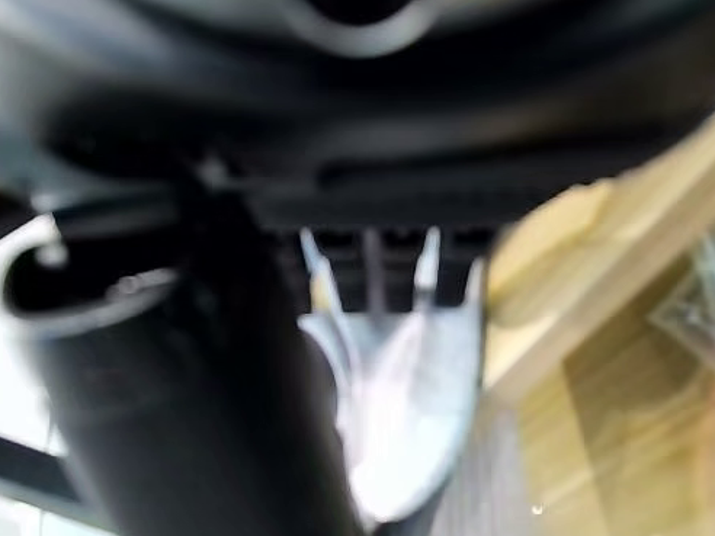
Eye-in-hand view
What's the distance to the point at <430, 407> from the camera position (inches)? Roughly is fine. 7 inches
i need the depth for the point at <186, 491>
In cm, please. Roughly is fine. 6 centimeters
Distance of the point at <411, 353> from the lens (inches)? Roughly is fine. 7 inches
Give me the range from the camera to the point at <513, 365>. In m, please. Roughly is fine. 0.16 meters
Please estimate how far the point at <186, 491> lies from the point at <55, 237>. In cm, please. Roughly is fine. 4 centimeters
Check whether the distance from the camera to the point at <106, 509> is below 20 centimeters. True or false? True
